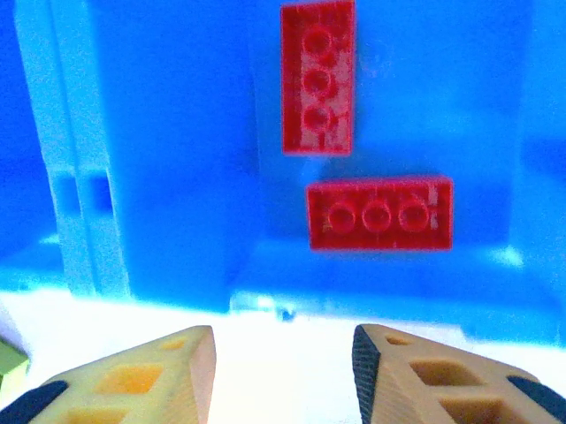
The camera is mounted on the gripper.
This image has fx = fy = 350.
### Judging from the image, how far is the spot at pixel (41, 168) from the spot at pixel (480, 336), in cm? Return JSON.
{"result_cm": 26.6}

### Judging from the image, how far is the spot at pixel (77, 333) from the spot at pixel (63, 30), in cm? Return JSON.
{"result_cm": 25.3}

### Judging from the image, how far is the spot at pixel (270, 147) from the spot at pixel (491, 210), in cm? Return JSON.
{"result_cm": 11.5}

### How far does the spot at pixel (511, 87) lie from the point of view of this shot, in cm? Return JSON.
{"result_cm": 15.3}

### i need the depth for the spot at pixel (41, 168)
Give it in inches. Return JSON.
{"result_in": 9.0}

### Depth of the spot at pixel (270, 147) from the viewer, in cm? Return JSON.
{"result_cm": 18.9}

